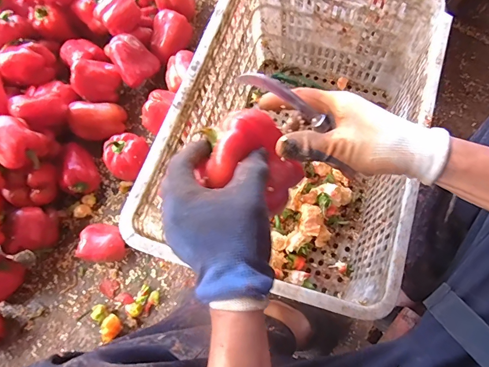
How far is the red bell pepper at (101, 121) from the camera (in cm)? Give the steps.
Opposite edges: (67, 120), (126, 123)
Actual span: about 12.3 cm
Span in the image = sqrt((126 - 67)^2 + (123 - 120)^2) = 59 px
Focal length: about 350 px
Depth = focal length * actual span / span in the image = 350 * 12.3 / 59 = 73.0 cm
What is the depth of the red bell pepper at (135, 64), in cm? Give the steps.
Opposite edges: (114, 36), (147, 79)
Actual span: about 11.4 cm
Span in the image = sqrt((147 - 114)^2 + (79 - 36)^2) = 54 px
Depth = focal length * actual span / span in the image = 350 * 11.4 / 54 = 73.9 cm
